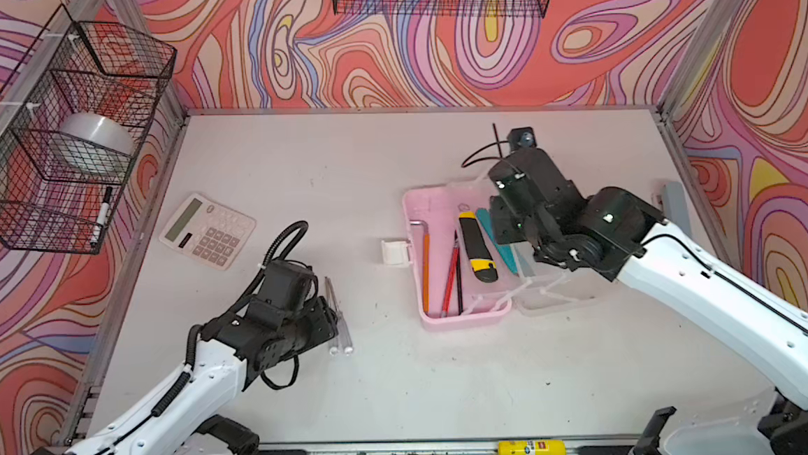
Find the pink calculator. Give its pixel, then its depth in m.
(204, 228), 0.999 m
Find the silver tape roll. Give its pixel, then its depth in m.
(91, 133), 0.750 m
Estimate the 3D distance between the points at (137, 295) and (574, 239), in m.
0.805
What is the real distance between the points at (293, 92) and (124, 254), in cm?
50.5
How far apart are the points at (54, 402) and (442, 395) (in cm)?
62.1
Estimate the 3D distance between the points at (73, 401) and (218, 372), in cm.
51.1
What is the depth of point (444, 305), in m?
0.913
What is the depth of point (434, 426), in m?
0.794
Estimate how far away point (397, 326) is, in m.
0.897
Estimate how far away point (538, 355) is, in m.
0.873
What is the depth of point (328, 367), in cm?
85.9
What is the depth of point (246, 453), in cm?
66.0
